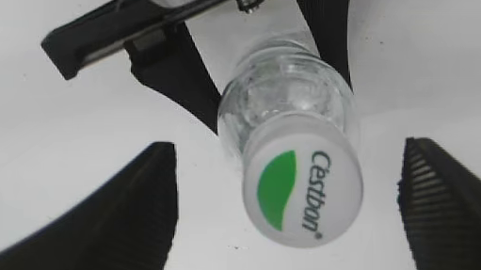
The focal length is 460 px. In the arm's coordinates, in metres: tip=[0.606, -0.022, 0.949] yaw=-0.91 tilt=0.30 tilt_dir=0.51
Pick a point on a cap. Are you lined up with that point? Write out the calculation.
Cap: at (303, 198)
Spot straight below the gripper: (292, 174)
Offset right in the picture: about 0.003 m
Offset up in the picture: about -0.005 m
Picture right, in the arm's axes = (cos(yaw), sin(yaw)) = (cos(-0.91), sin(-0.91)) = (0.614, -0.790)
Picture up, in the arm's axes = (-sin(yaw), cos(yaw)) = (0.790, 0.614)
Move = offset right * picture right + offset up * picture up = 0.003 * (0.614, -0.790) + (-0.005) * (0.790, 0.614) = (-0.002, -0.005) m
Goal = tip + move = (0.606, -0.022) + (-0.002, -0.005) = (0.604, -0.027) m
Distance to move = sqrt((-0.002)^2 + (-0.005)^2) = 0.005 m
Lined up (within 0.02 m)? 0.005 < 0.02, so yes
